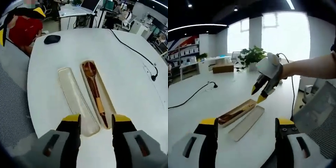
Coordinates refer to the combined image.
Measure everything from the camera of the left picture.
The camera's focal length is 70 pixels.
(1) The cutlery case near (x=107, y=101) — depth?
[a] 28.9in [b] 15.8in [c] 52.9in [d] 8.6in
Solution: [d]
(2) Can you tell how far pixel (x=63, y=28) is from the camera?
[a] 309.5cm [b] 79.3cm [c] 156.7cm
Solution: [c]
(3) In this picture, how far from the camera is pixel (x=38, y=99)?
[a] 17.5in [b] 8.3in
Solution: [b]
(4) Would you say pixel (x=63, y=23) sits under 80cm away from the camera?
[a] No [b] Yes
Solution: [a]
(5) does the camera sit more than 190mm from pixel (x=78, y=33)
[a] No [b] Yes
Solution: [b]
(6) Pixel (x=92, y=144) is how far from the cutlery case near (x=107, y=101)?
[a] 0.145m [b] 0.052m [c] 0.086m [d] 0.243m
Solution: [a]
